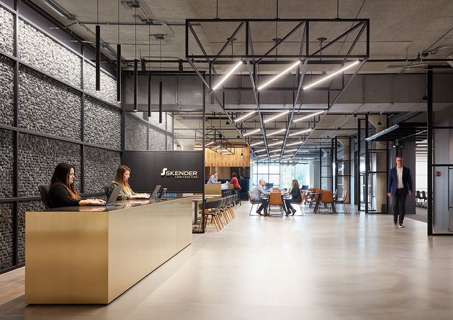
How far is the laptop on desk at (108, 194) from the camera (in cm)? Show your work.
Edges: (116, 183), (103, 204)
Actual span ≈ 27.3 cm
Span in the image = √((116 - 103)² + (204 - 183)²) = 25 px
Focal length ≈ 470 px
Distance from the camera = focal length · actual span / span in the image = 470 · 27.3 / 25 = 513.2 cm
